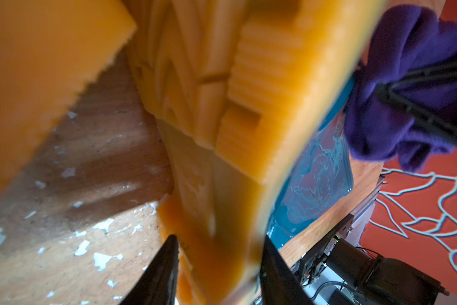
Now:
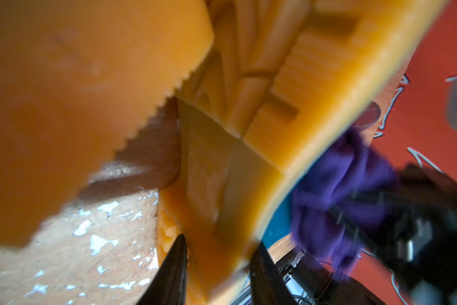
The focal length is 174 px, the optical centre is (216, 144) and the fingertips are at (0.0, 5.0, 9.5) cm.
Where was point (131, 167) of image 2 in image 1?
[118, 183]
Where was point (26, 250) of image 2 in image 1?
[31, 276]
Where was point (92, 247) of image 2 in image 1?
[97, 264]
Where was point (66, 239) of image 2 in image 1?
[68, 260]
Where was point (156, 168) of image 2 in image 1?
[146, 179]
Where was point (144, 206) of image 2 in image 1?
[142, 218]
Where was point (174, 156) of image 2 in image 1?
[162, 164]
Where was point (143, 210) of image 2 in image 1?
[142, 222]
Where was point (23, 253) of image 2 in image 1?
[29, 278]
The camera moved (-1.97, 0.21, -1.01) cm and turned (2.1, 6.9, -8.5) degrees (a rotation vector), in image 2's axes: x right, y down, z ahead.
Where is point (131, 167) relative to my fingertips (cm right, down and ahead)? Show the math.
Same point in image 1: (118, 183)
Lens distortion: small
With the camera's turn undone = (118, 183) rotated by (-2.1, -6.9, 8.5) degrees = (82, 175)
Parallax in x = 82 - 131 = -49 px
Pixels from centre = 82 - 216 = -134 px
Depth = (focal length * move right - pixels from centre * move ahead) / parallax = (174 * (-1.97) - (-134) * (-1.01)) / (-49) = (-342.78 - 135.34) / (-49) = -478.12 / (-49) = 9.8 cm
Right of the camera = (x - centre x) * depth / focal length = (131 - 216) * 9.8 / 174 = -4.8 cm
Down from the camera = (y - centre y) * depth / focal length = (167 - 144) * 9.8 / 174 = 1.3 cm
Offset = (right, down, depth) - fingertips = (-4.8, 1.3, 9.8) - (0.0, 5.0, 9.5) = (-4.8, -3.7, 0.3) cm
Would closing now pinch that exact spot? no
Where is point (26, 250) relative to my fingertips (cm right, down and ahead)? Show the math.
Same point in image 1: (31, 276)
Lens distortion: small
With the camera's turn undone = (31, 276) rotated by (-2.1, -6.9, 8.5) degrees = (-51, 273)
Parallax in x = -51 - 26 = -77 px
Pixels from centre = -51 - 216 = -267 px
Depth = (focal length * move right - pixels from centre * move ahead) / parallax = (174 * (-1.97) - (-267) * (-1.01)) / (-77) = (-342.78 - 269.67) / (-77) = -612.45 / (-77) = 8.0 cm
Right of the camera ≈ -8.7 cm
Down from the camera ≈ 4.6 cm
Offset = (right, down, depth) - fingertips = (-8.7, 4.6, 8.0) - (0.0, 5.0, 9.5) = (-8.7, -0.4, -1.5) cm
Would closing now pinch that exact spot? no
